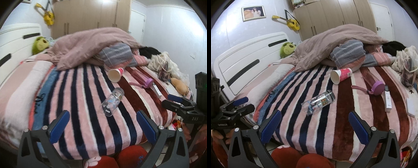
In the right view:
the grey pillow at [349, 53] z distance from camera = 44.8 centimetres
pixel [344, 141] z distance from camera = 21.2 centimetres
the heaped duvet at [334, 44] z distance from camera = 53.7 centimetres
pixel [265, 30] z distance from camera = 92.3 centimetres
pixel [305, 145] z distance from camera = 25.4 centimetres
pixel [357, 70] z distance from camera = 50.4 centimetres
